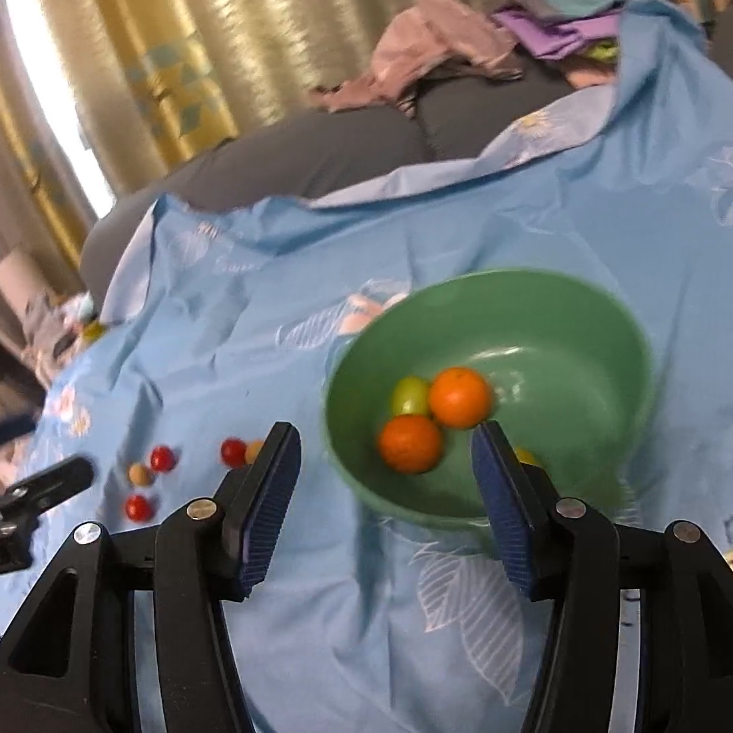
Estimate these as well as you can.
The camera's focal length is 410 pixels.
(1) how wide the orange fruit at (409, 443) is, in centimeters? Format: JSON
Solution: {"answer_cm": 4.4}
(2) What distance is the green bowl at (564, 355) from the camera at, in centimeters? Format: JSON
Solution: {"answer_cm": 29.5}
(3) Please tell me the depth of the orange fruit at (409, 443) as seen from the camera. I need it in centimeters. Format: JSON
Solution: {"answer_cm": 26.7}
